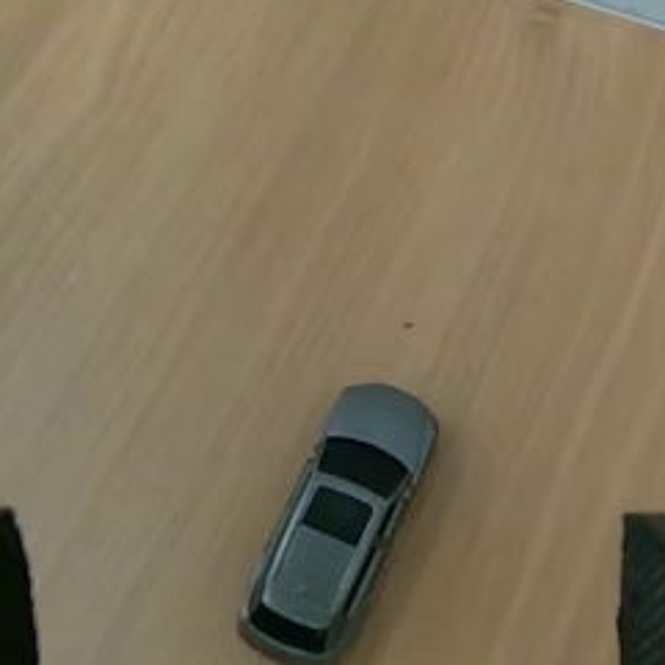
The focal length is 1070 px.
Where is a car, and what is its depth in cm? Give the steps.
Position in the image: (324, 556)
Endpoints: (280, 661), (397, 389)
Size in the image = √((397 − 280)² + (661 − 389)²) = 296 px
Real size ≈ 6.6 cm
Distance = focal length × real size / size in the image = 1070 × 6.6 / 296 = 23.9 cm
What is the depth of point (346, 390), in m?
0.259
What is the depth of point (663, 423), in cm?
27.1
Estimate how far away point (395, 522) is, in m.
0.245
